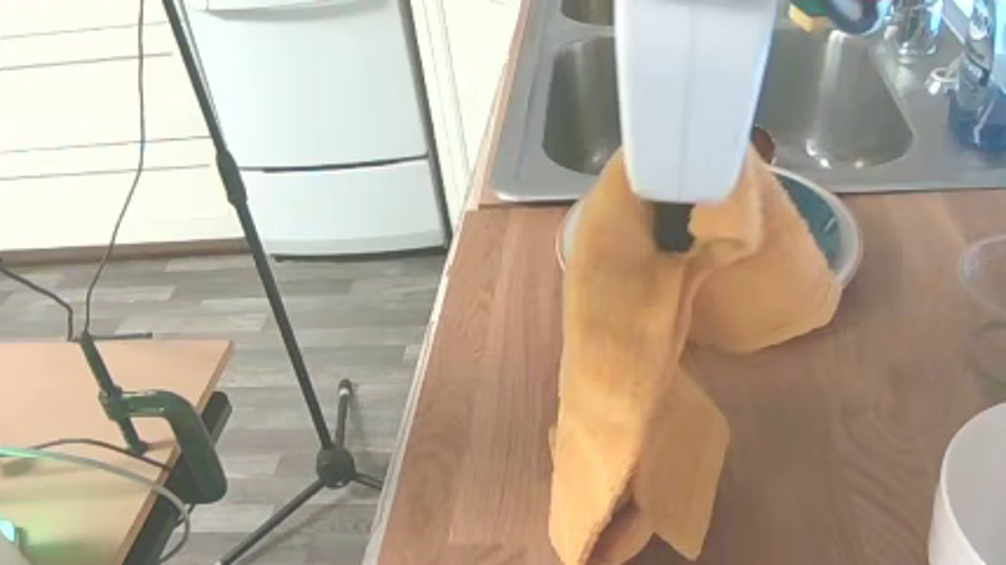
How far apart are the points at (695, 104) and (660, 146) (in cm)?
2.0
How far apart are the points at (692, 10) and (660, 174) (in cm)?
5.8
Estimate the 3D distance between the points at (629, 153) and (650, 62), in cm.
3.4
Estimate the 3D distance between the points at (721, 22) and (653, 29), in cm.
2.1
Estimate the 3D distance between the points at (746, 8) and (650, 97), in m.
0.041
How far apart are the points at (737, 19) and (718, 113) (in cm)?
3.1
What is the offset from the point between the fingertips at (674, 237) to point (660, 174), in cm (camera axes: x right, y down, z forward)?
-2.8, -2.9, -14.3
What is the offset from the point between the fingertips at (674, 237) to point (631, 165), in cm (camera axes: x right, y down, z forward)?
-3.7, -3.2, -14.2
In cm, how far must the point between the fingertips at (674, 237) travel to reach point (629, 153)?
15.4
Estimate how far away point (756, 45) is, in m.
0.291
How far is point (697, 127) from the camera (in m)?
0.306
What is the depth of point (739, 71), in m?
0.294
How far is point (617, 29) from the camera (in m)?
0.299
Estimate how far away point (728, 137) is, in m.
0.306
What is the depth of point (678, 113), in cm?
30.4
